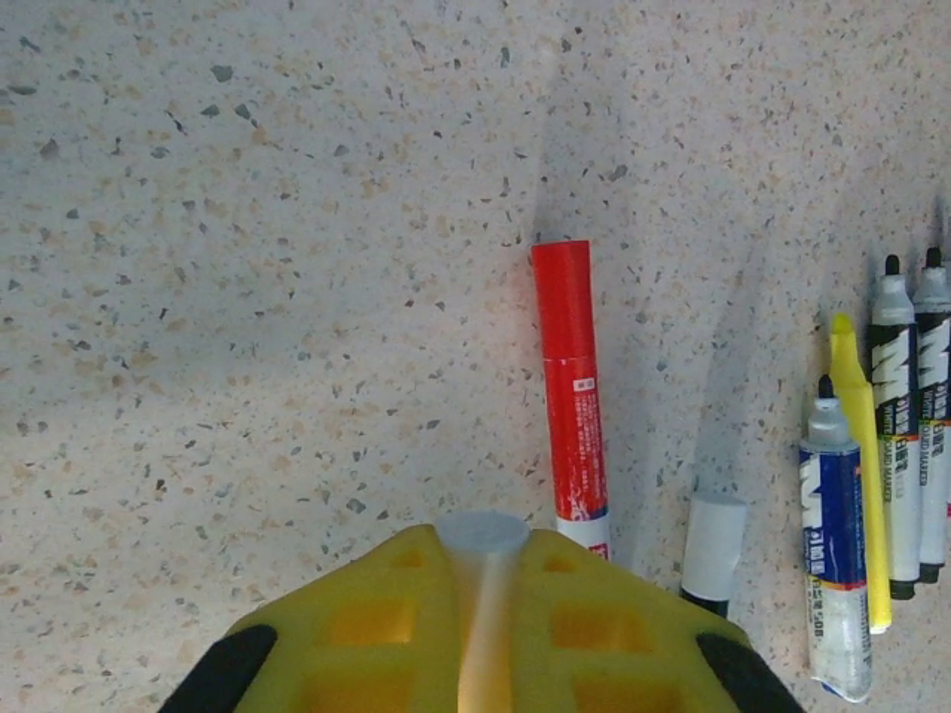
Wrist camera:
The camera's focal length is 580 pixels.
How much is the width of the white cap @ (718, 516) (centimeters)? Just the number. 1.7
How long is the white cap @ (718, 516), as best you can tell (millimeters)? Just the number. 33
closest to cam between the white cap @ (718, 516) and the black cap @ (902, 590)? white cap
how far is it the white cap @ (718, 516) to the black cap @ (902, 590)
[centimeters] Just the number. 10.5
